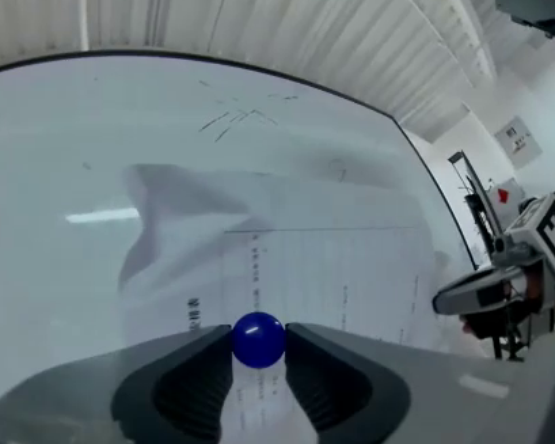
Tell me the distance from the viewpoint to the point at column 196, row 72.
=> About 10.1in
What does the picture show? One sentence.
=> A gripper holds a round blue object in front of a sheet of printed paper on a glossy white board, with some equipment off to the right.
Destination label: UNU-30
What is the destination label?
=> The destination label is UNU-30.
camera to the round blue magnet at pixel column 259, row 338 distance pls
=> About 3.8in
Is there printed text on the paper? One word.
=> Yes
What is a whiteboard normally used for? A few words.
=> Writing and drawing with markers
